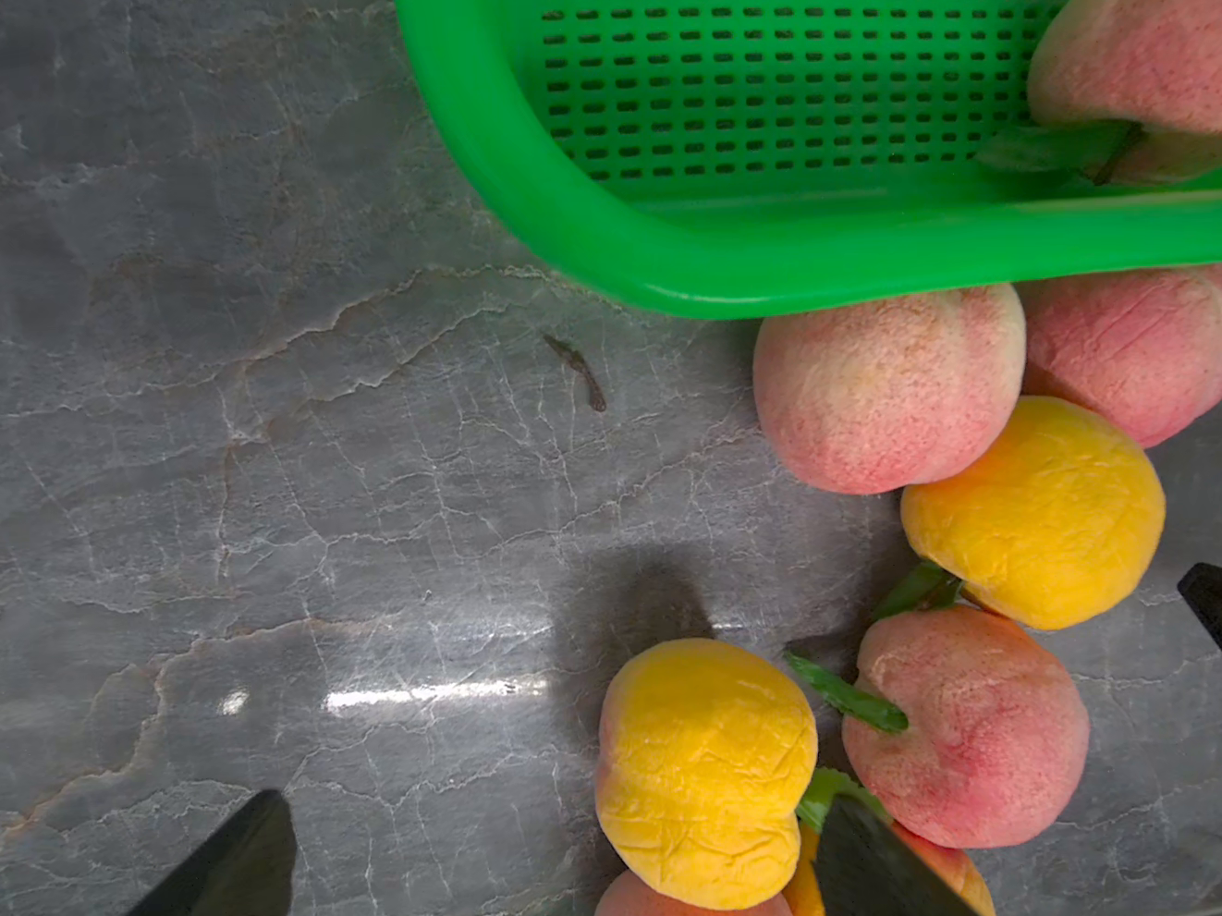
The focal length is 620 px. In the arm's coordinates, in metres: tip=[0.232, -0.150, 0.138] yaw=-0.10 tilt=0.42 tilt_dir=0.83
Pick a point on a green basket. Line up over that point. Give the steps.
Green basket: pixel (714, 106)
Going straight down, the gripper lands at: (449, 574)
Error right in the picture ≈ 0.093 m
Error up in the picture ≈ 0.152 m
Picture right, in the arm's axes = (cos(yaw), sin(yaw)) = (cos(-0.10), sin(-0.10)) = (0.995, -0.100)
Picture up, in the arm's axes = (-sin(yaw), cos(yaw)) = (0.100, 0.995)
Move = error right × picture right + error up × picture up = 0.093 × (0.995, -0.100) + 0.152 × (0.100, 0.995) = (0.108, 0.142) m
New position = tip + move = (0.232, -0.150) + (0.108, 0.142) = (0.340, -0.008) m
Distance to move = √(0.108² + 0.142²) = 0.178 m
Lined up before moving (within 0.02 m)? 0.178 ≥ 0.02, so no
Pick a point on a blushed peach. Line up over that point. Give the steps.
Blushed peach: pixel (886, 384)
Going straight down, the gripper lands at: (449, 574)
Error right in the picture ≈ 0.117 m
Error up in the picture ≈ 0.063 m
Picture right, in the arm's axes = (cos(yaw), sin(yaw)) = (cos(-0.10), sin(-0.10)) = (0.995, -0.100)
Picture up, in the arm's axes = (-sin(yaw), cos(yaw)) = (0.100, 0.995)
Move = error right × picture right + error up × picture up = 0.117 × (0.995, -0.100) + 0.063 × (0.100, 0.995) = (0.123, 0.051) m
New position = tip + move = (0.232, -0.150) + (0.123, 0.051) = (0.355, -0.099) m
Distance to move = √(0.123² + 0.051²) = 0.133 m
Lined up before moving (within 0.02 m)? 0.133 ≥ 0.02, so no
